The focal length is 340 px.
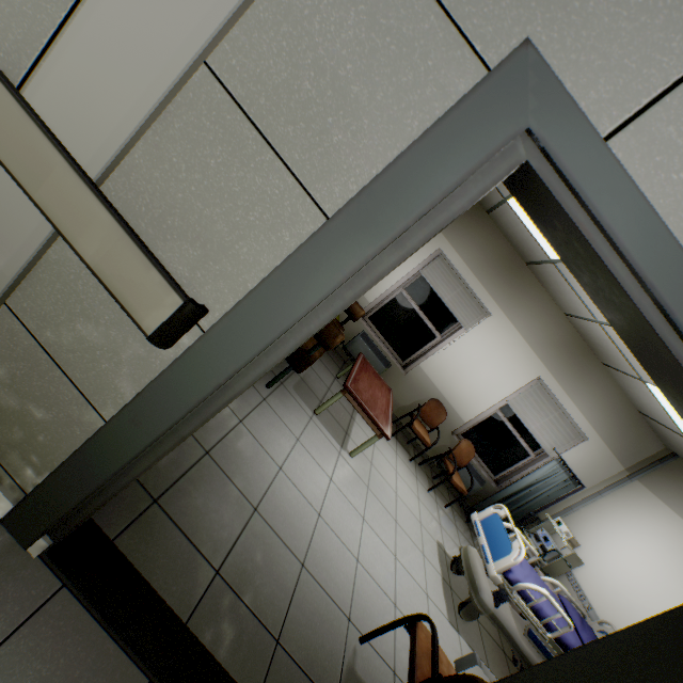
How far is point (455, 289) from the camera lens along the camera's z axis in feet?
18.3

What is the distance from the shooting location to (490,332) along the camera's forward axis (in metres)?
5.67

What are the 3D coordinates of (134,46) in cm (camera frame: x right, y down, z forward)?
(-52, -74, 86)

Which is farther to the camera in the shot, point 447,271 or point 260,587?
point 447,271

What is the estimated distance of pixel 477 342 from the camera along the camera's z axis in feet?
18.8

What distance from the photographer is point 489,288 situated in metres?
5.54

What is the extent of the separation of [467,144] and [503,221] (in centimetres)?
480

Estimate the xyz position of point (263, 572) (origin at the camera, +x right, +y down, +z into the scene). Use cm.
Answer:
(-47, 137, 203)

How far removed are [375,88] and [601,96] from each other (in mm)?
501

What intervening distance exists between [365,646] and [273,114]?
119 inches

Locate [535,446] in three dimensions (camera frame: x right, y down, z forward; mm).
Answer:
(3452, 1873, 6086)

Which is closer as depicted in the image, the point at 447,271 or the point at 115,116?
the point at 115,116

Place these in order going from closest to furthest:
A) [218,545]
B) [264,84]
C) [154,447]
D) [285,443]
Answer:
[264,84]
[154,447]
[218,545]
[285,443]

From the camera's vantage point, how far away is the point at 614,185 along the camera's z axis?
2.49 ft

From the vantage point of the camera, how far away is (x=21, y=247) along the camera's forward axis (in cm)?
102

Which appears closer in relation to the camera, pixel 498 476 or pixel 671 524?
pixel 671 524

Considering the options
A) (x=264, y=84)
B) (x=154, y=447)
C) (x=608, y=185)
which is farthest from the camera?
(x=154, y=447)

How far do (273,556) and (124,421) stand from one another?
1.57m

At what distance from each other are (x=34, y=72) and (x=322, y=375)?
13.6 feet

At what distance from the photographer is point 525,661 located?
3.62 metres

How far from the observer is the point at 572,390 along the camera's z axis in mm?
5633

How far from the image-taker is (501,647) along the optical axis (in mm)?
3930

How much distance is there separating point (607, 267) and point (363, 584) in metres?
2.85
